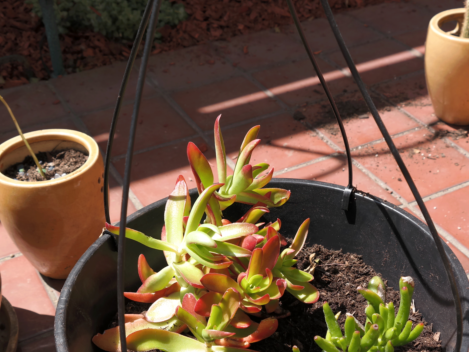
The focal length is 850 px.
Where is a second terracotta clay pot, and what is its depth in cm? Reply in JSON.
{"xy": [49, 202], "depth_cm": 78.4}
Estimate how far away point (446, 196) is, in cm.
94.5
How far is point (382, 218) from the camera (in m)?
0.650
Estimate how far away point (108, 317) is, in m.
0.645
